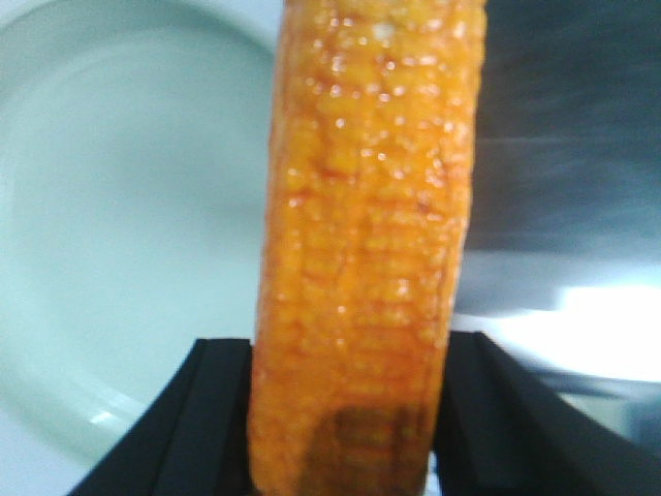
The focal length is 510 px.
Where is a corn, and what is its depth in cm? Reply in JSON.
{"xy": [367, 258], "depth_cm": 8.1}
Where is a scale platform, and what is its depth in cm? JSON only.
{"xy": [578, 123], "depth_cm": 16.7}
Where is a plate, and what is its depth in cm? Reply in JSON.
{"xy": [124, 185], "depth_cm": 21.4}
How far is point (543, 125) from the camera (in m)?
0.169
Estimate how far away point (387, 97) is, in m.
0.078
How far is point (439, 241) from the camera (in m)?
0.083
